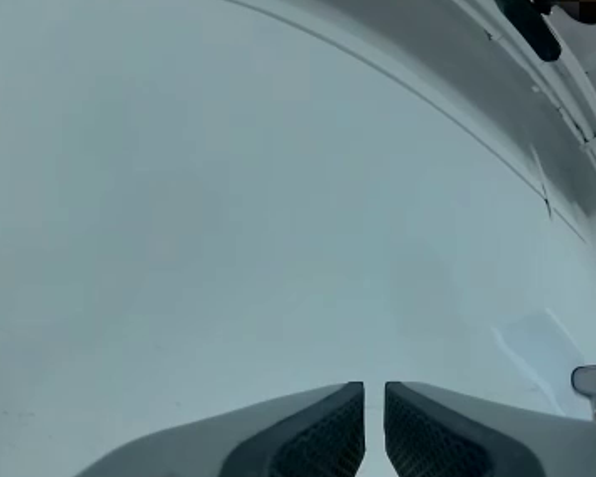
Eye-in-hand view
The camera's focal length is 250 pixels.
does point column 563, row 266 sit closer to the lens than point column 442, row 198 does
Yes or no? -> No
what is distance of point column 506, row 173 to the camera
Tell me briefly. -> The distance between the lens and point column 506, row 173 is 94.5 cm.
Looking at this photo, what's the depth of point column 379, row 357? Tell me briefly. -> Seen from the camera, point column 379, row 357 lies at a depth of 44.6 cm.
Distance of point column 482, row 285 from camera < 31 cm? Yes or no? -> No
